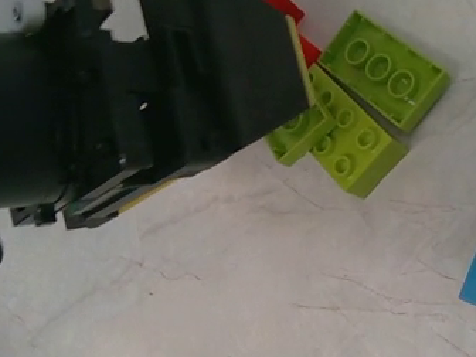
1. Quick one: is the lime green brick near [378, 65] under 0.07 m wide?
Yes.
